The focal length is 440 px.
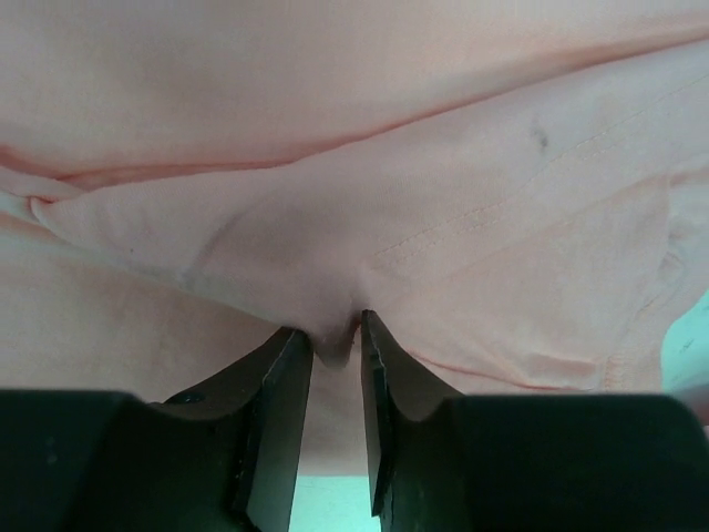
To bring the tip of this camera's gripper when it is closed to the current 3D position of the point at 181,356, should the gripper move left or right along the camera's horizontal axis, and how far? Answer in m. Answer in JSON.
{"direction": "left", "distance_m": 0.052}

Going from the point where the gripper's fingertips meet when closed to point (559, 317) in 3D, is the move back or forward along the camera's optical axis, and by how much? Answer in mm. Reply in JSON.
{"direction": "forward", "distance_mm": 26}

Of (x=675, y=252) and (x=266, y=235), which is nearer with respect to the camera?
(x=266, y=235)

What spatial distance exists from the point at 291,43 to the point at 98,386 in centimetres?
12.1

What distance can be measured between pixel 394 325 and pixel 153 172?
94mm

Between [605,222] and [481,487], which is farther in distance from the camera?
[605,222]

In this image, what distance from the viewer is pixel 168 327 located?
14.2 centimetres

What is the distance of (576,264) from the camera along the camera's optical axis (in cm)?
16.8

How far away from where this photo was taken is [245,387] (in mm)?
82

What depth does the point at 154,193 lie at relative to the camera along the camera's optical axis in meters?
0.12

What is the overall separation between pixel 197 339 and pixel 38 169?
6.7 cm

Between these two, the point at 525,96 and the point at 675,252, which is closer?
the point at 525,96

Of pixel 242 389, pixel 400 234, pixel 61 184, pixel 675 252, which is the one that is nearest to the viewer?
pixel 242 389

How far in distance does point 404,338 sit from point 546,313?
6.0 centimetres

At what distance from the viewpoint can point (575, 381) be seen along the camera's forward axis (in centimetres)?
19.0

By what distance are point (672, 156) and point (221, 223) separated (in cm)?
16.1

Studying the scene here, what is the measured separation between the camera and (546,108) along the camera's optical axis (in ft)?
0.45

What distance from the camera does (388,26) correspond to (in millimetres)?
122

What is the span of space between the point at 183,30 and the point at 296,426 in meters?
0.11

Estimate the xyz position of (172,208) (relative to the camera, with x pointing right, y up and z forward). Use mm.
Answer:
(-53, 18, 125)

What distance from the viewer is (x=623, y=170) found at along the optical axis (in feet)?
0.51

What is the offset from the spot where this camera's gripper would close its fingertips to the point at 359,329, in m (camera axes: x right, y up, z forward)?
(0.008, -0.004, 0.008)

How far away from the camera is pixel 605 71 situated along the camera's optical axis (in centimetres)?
13.7

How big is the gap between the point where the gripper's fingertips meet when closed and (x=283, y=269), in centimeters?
2.6

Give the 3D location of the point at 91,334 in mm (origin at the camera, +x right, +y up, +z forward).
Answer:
(-83, -19, 136)

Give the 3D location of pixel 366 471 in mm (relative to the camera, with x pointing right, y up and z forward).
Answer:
(5, -90, 196)

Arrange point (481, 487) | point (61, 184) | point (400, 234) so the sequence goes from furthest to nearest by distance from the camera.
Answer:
point (400, 234) > point (61, 184) > point (481, 487)
